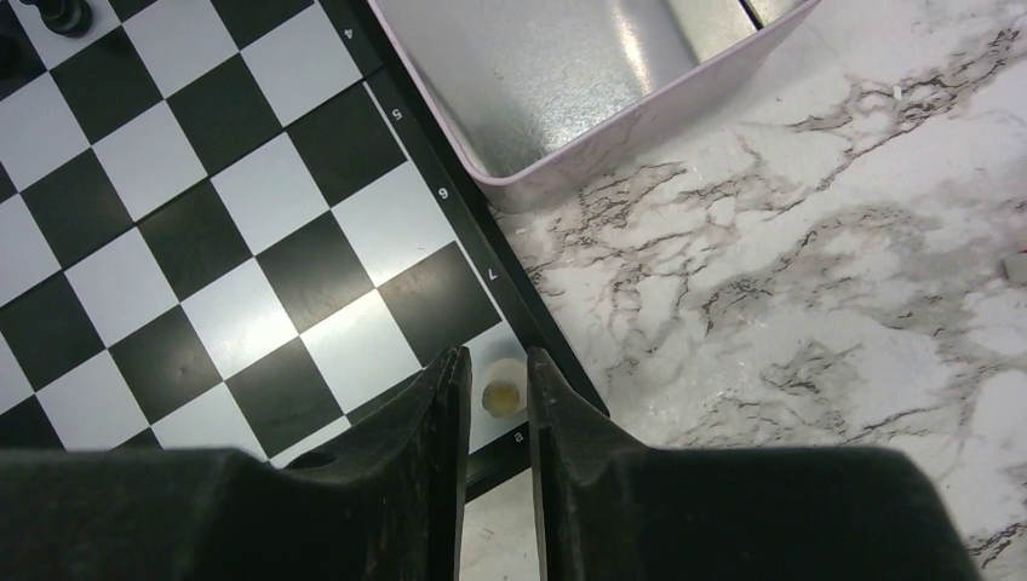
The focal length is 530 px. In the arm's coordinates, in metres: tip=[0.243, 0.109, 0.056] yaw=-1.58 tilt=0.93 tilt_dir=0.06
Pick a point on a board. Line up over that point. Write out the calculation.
Board: at (254, 251)
Going straight down, the gripper lands at: (508, 355)
Offset right in the image ≈ -0.087 m
Offset up in the image ≈ 0.035 m
Image right, in the arm's axes = (cos(yaw), sin(yaw)) = (cos(-1.58), sin(-1.58)) = (-0.009, -1.000)
Image up, in the arm's axes = (-sin(yaw), cos(yaw)) = (1.000, -0.009)
Move = offset right × image right + offset up × image up = -0.087 × (-0.009, -1.000) + 0.035 × (1.000, -0.009) = (0.036, 0.087) m
New position = tip + move = (0.243, 0.109) + (0.036, 0.087) = (0.279, 0.196) m
Distance to move = √(0.036² + 0.087²) = 0.094 m
Lined up before the move (within 0.02 m)? 0.094 ≥ 0.02, so no
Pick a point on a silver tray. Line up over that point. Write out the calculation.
Silver tray: at (557, 81)
Going straight down, the gripper lands at: (508, 355)
Offset right in the image ≈ 0.017 m
Offset up in the image ≈ 0.096 m
Image right, in the arm's axes = (cos(yaw), sin(yaw)) = (cos(-1.58), sin(-1.58)) = (-0.009, -1.000)
Image up, in the arm's axes = (-sin(yaw), cos(yaw)) = (1.000, -0.009)
Move = offset right × image right + offset up × image up = 0.017 × (-0.009, -1.000) + 0.096 × (1.000, -0.009) = (0.096, -0.018) m
New position = tip + move = (0.243, 0.109) + (0.096, -0.018) = (0.339, 0.091) m
Distance to move = √(0.096² + (-0.018)²) = 0.098 m
Lined up before the move (within 0.02 m)? 0.098 ≥ 0.02, so no
